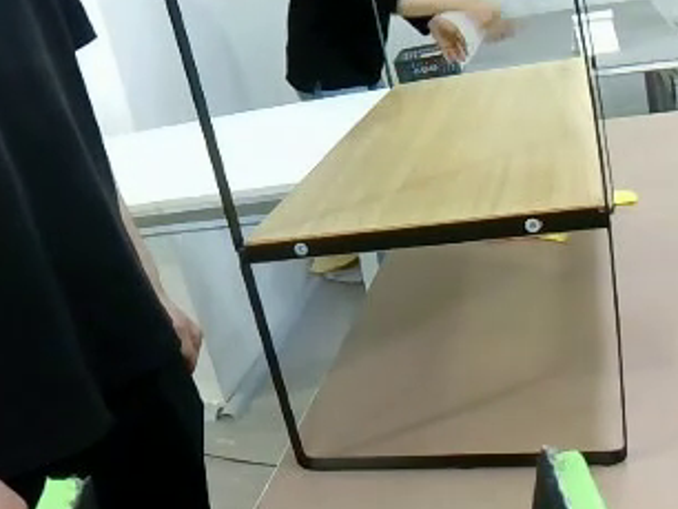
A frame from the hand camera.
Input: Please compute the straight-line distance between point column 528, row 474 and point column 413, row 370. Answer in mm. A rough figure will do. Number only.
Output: 156
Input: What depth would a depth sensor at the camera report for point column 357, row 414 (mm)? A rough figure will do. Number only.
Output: 556
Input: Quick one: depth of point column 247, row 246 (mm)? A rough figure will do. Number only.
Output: 451
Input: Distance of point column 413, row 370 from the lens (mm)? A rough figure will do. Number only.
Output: 594
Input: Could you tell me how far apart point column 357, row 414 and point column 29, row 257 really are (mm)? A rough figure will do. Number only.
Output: 289
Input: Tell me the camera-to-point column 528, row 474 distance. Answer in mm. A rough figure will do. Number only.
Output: 456
